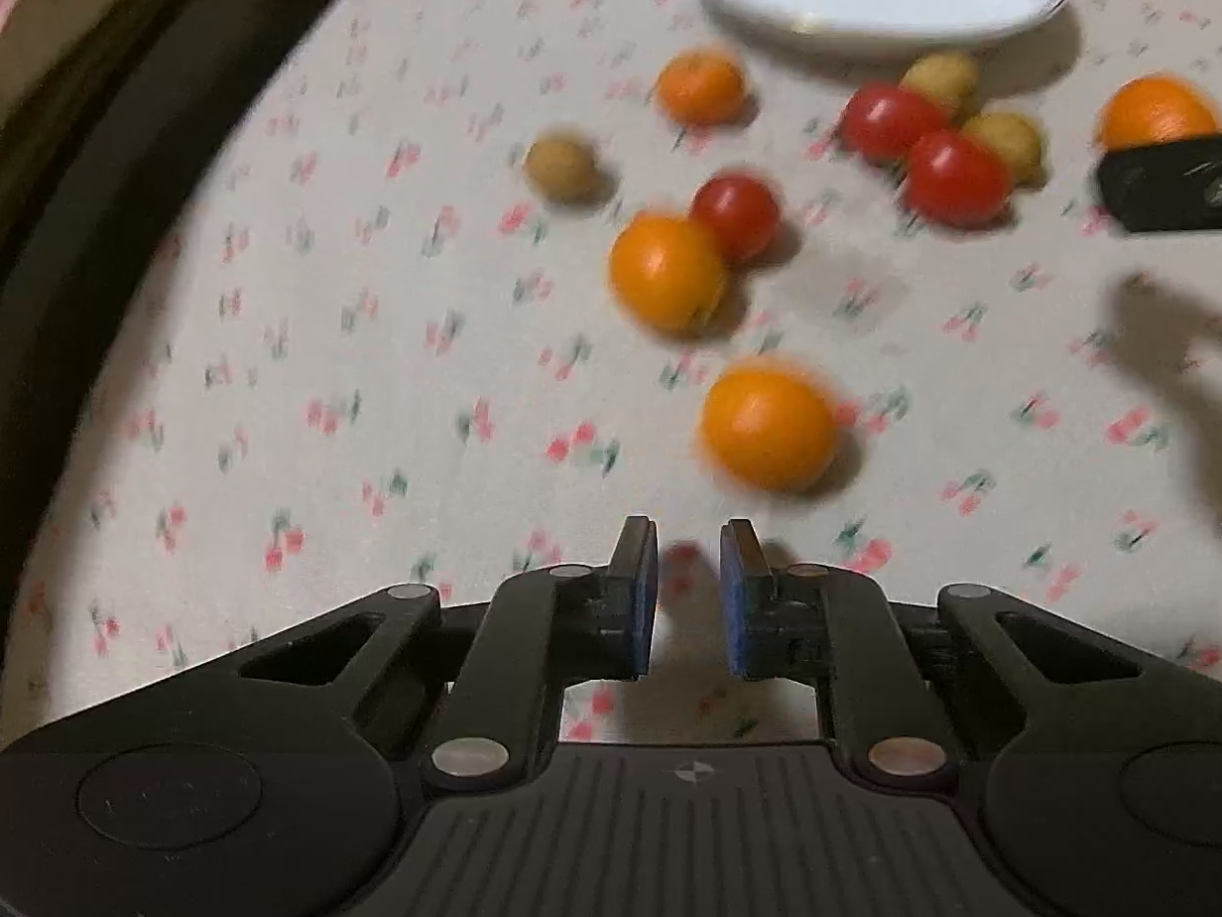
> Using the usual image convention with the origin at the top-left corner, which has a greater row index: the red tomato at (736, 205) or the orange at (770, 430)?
The orange
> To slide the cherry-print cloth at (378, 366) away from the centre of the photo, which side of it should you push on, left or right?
Right
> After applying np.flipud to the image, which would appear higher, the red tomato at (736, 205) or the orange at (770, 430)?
The orange
